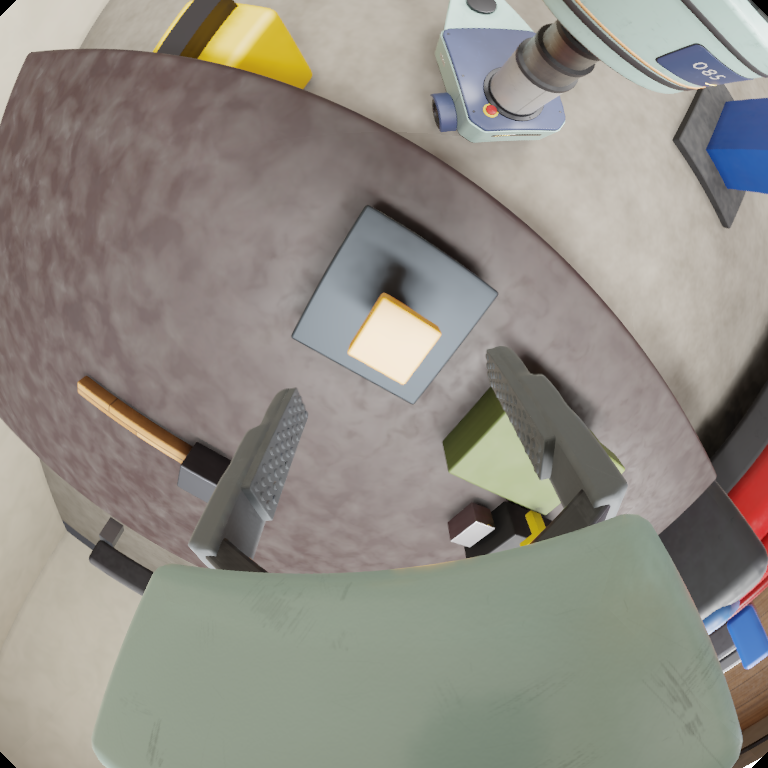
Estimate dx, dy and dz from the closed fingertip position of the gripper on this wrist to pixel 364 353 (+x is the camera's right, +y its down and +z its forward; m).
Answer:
(-0.016, -0.019, 0.067)

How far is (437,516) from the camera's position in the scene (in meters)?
0.45

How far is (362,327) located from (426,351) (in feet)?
0.14

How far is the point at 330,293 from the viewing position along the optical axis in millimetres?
250

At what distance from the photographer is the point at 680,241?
967mm

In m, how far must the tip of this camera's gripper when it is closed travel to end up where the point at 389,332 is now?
0.07

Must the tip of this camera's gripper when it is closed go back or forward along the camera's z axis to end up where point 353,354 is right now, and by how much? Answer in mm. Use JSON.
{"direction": "forward", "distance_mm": 67}

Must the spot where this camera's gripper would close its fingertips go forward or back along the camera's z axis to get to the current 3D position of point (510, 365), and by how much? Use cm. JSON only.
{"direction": "back", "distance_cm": 2.6}

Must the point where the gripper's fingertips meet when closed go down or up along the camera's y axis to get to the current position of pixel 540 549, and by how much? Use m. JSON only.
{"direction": "down", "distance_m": 0.022}

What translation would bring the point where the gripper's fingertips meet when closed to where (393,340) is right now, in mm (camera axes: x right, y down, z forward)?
(2, -27, 62)

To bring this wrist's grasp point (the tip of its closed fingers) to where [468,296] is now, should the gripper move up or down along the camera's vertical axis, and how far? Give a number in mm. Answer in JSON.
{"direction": "up", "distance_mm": 71}

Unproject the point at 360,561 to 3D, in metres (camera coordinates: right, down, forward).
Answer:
(-0.042, 0.319, 0.515)

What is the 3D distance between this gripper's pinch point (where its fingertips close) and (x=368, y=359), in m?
0.07

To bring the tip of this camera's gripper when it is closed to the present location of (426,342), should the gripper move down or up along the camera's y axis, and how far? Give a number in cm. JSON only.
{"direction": "up", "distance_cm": 2.6}

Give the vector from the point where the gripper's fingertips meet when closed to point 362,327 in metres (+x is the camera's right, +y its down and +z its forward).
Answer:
(-0.017, -0.035, 0.060)

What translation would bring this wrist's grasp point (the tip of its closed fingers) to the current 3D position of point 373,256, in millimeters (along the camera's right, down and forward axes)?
(-12, -99, 100)

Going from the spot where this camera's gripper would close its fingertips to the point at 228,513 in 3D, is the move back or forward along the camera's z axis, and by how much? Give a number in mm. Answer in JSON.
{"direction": "back", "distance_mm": 60}

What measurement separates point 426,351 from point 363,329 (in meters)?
0.04

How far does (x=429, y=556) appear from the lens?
0.50 meters

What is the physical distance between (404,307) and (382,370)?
0.141ft
